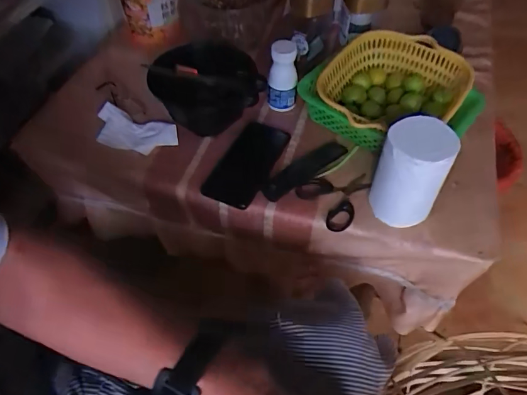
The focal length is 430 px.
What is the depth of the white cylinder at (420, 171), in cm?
55.3
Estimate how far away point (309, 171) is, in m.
0.624
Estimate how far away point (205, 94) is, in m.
0.629
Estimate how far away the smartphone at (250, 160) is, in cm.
64.3
